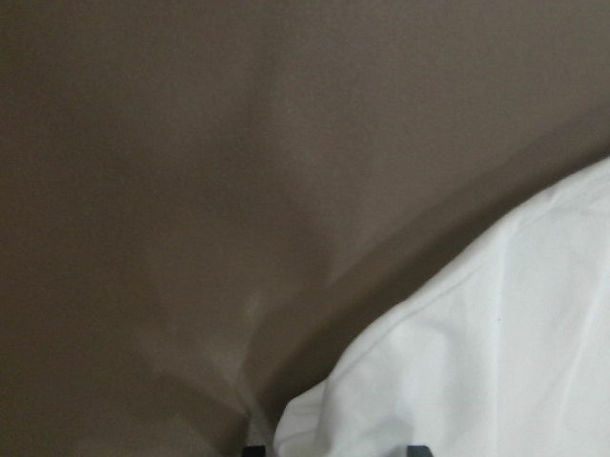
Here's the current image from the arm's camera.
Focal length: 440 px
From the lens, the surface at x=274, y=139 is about 13 cm away.
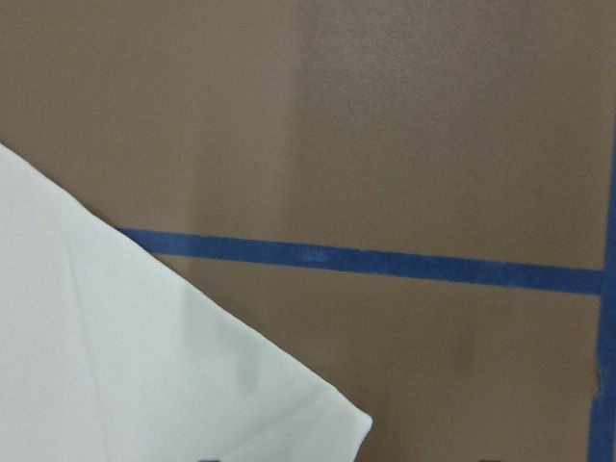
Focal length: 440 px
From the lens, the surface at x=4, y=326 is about 20 cm away.
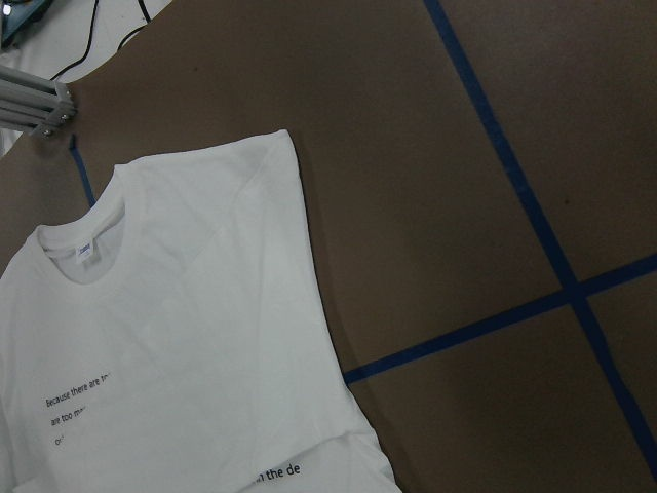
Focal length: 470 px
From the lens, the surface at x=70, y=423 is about 54 cm away.
